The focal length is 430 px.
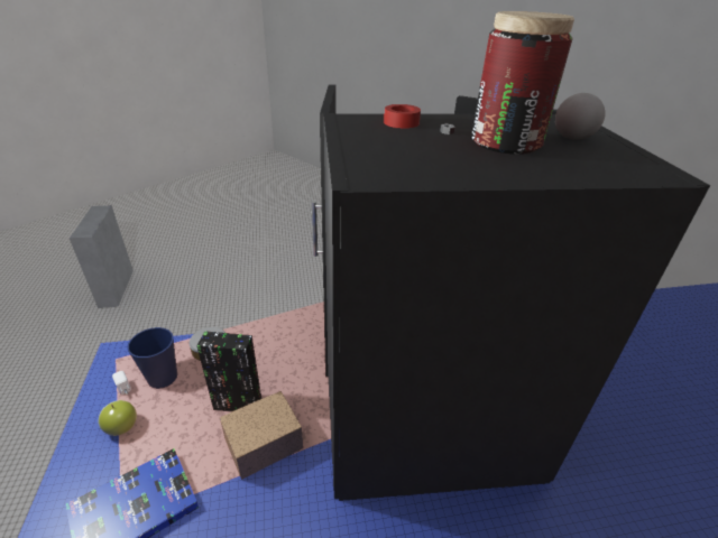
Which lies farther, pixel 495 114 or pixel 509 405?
pixel 509 405

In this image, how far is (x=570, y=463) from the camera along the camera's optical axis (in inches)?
31.84

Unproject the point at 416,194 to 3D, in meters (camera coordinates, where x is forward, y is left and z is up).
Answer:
(0.420, -0.056, 0.072)

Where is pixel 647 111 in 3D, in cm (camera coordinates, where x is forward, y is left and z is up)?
(222.8, -148.6, 81.1)

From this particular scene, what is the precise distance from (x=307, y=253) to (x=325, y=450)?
2166mm

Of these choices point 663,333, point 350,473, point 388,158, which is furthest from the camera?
point 663,333

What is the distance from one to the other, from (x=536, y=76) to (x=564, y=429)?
52.6cm

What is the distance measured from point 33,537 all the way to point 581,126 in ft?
3.27

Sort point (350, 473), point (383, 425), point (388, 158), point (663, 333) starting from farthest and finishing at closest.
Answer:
point (663, 333) > point (350, 473) > point (383, 425) > point (388, 158)

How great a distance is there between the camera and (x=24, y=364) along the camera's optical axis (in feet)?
6.75

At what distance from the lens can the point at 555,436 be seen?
689 millimetres

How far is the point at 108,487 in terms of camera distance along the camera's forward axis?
2.386ft

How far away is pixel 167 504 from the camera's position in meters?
0.71

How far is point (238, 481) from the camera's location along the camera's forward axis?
76.2cm

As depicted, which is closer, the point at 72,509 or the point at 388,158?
the point at 388,158

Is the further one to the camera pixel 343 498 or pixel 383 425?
pixel 343 498

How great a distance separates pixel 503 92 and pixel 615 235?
19.9 centimetres

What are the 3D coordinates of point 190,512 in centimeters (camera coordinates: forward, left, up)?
(71.5, 27.9, -40.3)

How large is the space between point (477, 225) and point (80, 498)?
30.07 inches

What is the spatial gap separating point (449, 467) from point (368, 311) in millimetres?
377

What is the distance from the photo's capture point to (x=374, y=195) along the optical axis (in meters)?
0.42

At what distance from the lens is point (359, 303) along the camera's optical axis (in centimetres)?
49.1

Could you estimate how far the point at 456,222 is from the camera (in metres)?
0.44
